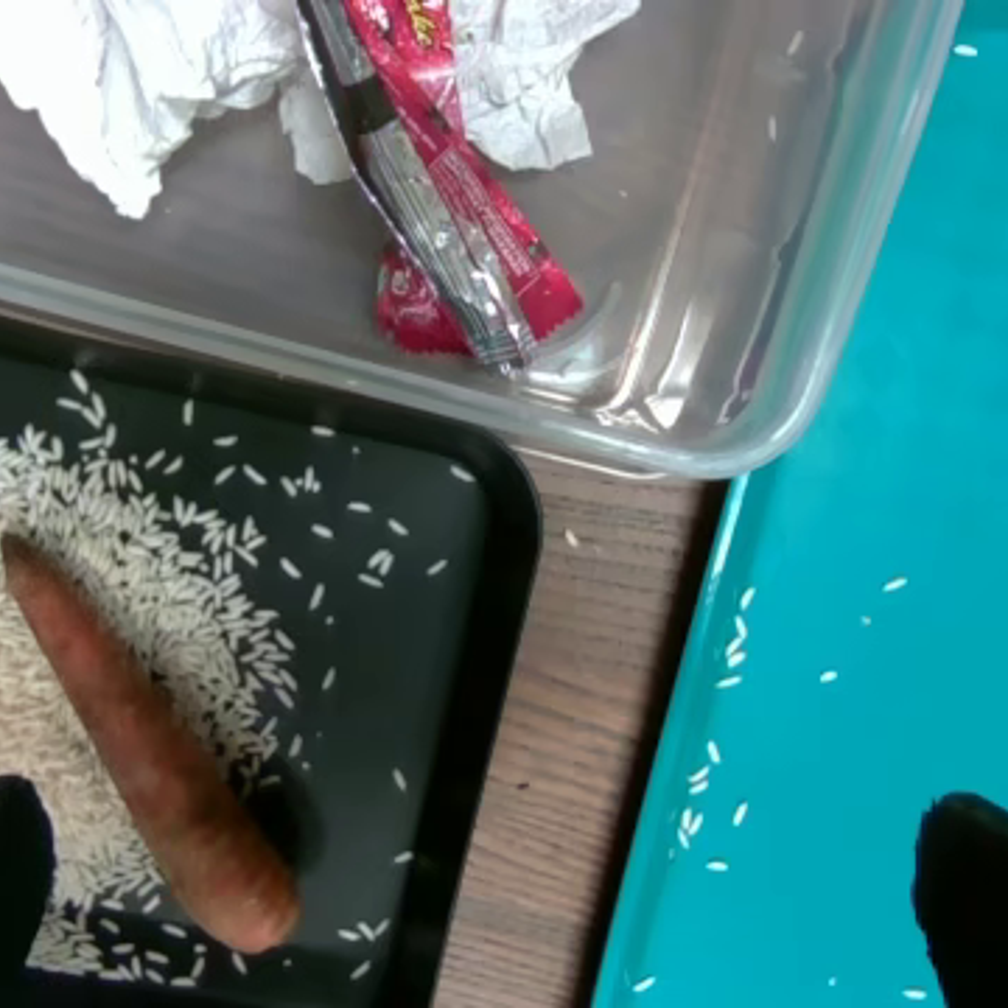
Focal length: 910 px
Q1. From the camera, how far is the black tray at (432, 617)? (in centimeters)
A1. About 25.4 centimeters.

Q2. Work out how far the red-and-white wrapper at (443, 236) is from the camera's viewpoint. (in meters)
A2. About 0.203 meters.

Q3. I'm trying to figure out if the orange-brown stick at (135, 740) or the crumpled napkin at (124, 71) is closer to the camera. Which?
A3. The crumpled napkin.

